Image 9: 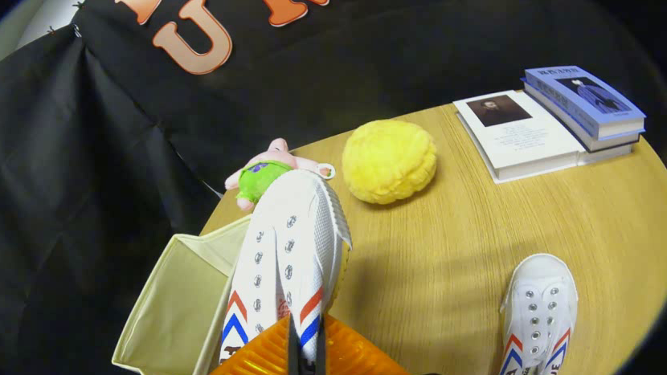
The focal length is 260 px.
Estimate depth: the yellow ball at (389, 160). 36.7 cm.
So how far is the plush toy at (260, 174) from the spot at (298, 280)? 43.0 cm.
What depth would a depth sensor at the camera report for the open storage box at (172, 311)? 28.4 cm.
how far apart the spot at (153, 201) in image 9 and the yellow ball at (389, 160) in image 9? 95.2 cm.
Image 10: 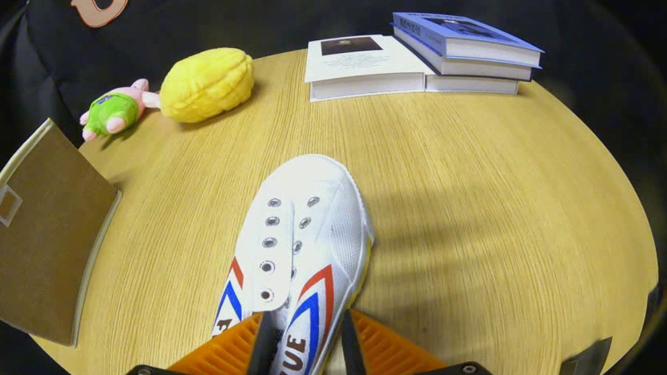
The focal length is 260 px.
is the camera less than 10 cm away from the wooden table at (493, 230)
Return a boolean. False
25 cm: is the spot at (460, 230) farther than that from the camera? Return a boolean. False
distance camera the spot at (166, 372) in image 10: 5.6 cm.
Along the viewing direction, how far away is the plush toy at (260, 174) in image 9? 52.9 cm.
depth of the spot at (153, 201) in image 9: 87.9 cm.
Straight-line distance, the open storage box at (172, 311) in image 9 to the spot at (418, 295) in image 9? 33.7 cm.
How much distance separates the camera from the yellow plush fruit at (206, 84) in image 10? 30.2 cm.
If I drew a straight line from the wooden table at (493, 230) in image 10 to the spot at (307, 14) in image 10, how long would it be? 68.3 cm.
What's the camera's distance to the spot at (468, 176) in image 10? 22.2 cm.
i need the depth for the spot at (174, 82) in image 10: 29.5 cm.
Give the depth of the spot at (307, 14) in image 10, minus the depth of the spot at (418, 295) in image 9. 25.4 cm.
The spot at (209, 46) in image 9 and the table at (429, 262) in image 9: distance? 89.9 cm.
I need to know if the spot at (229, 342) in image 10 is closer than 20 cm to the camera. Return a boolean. True
